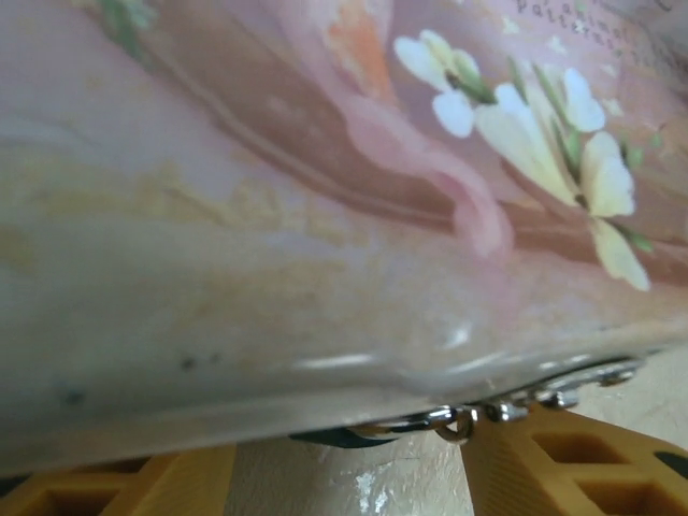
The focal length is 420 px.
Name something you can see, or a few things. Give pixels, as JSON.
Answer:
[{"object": "padlock", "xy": [333, 436]}]

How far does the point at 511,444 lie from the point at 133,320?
5.8 cm

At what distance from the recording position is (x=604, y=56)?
0.222 feet

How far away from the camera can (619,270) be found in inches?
1.86

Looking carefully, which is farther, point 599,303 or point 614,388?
point 614,388

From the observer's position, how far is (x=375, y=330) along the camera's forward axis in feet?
0.128

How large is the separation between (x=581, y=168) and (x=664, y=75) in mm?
43

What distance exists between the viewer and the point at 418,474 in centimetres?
12.0

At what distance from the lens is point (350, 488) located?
110 millimetres

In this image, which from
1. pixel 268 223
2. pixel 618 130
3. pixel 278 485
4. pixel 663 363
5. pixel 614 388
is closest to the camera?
pixel 268 223

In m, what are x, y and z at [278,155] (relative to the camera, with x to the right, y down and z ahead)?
(-0.006, -0.010, 0.041)

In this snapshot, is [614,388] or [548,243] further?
[614,388]

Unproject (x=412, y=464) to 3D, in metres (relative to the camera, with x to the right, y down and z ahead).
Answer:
(0.021, 0.060, 0.120)

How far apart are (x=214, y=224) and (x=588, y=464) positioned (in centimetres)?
6.1

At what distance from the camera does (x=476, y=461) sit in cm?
7.9

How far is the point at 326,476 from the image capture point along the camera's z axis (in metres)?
0.108

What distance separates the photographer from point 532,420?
7.3 centimetres

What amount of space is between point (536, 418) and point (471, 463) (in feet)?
0.057
